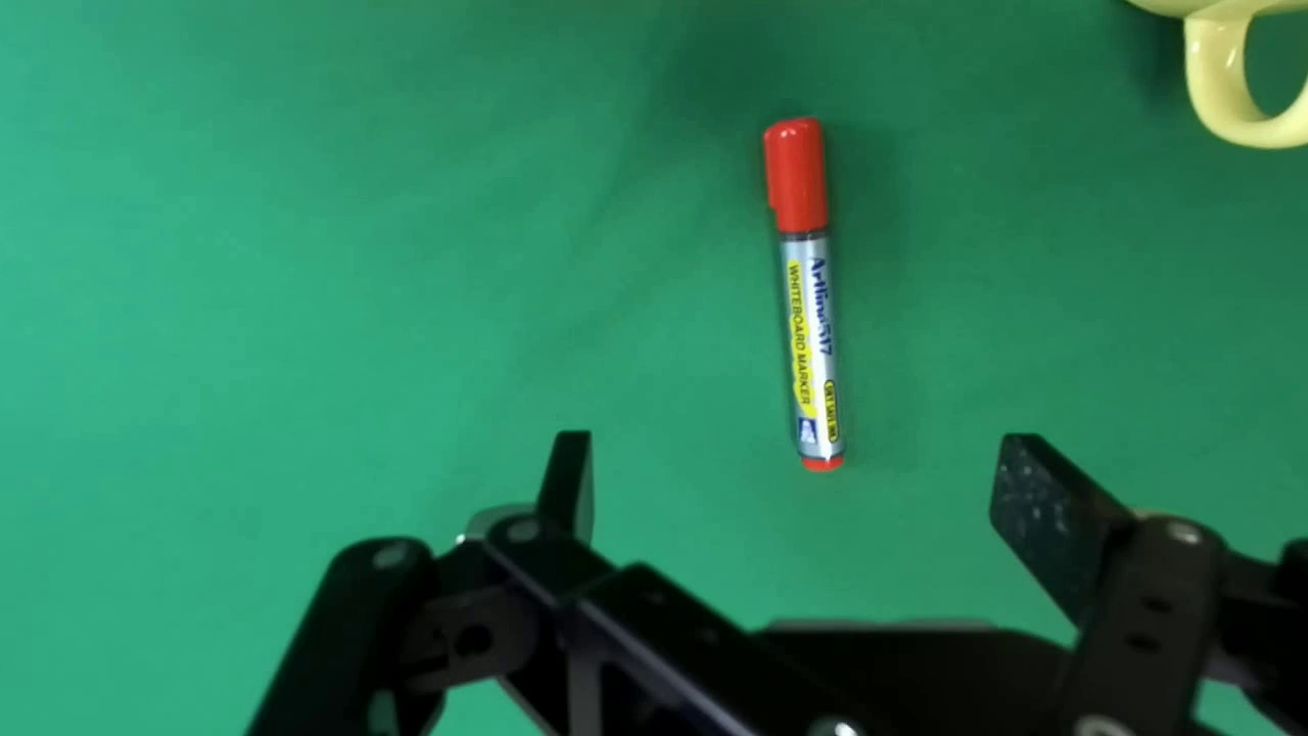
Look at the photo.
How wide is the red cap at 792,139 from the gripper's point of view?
1.9 centimetres

